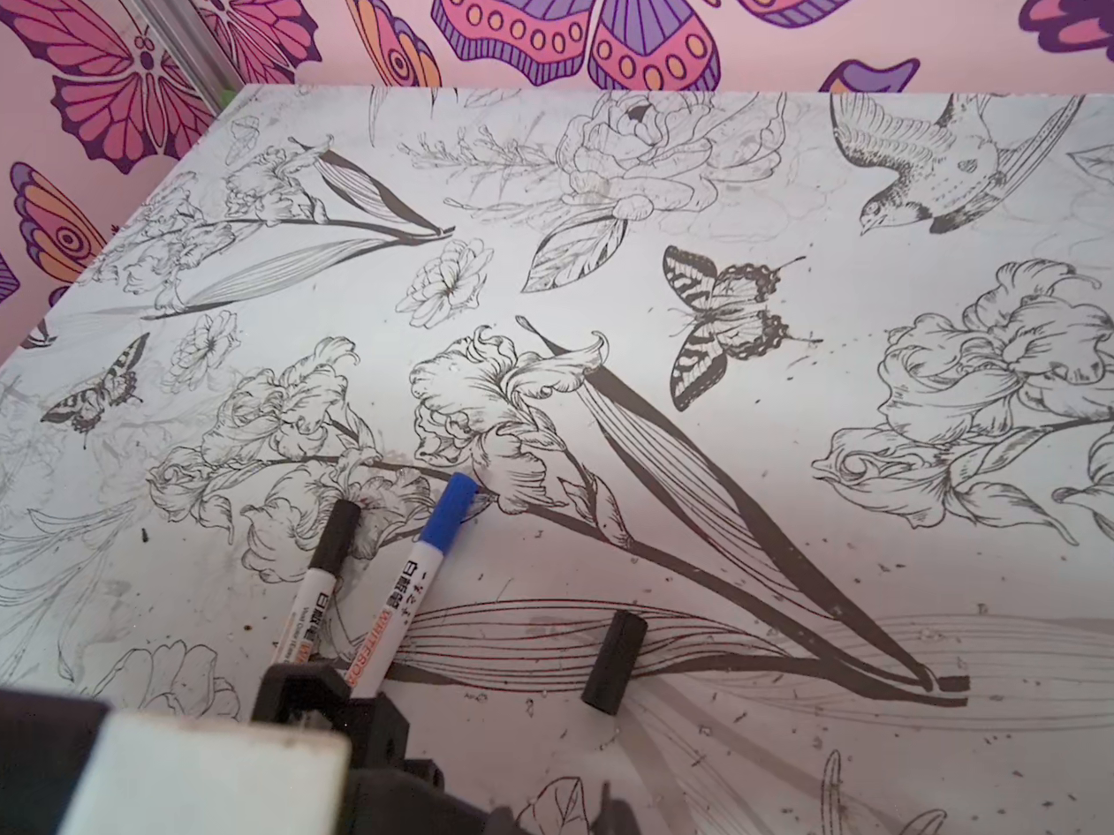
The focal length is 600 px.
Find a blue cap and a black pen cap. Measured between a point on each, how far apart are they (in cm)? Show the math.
Blue cap: at (443, 526), depth: about 26.4 cm
Black pen cap: at (343, 519), depth: about 28.4 cm
Offset across the image: about 5.1 cm
Depth offset = 28.4 - 26.4 = 2.0 cm
Total distance = sqrt(offset across the image^2 + depth offset^2) = sqrt(5.1^2 + 2.0^2) = 5.5 cm
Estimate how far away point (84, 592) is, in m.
0.328
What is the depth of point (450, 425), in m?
0.303
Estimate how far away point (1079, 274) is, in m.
0.240
